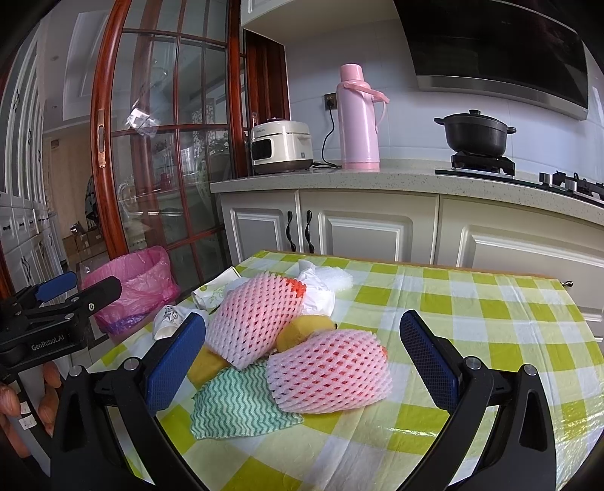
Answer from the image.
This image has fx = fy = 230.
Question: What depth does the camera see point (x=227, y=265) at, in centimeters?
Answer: 116.1 centimeters

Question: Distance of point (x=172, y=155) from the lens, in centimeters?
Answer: 78.7 centimeters

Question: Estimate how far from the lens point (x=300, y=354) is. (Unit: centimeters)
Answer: 19.3 centimeters

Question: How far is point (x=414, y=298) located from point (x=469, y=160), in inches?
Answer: 19.1 inches

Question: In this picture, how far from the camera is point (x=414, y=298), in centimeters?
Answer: 35.7 centimeters

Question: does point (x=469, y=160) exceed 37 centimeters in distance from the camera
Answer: Yes

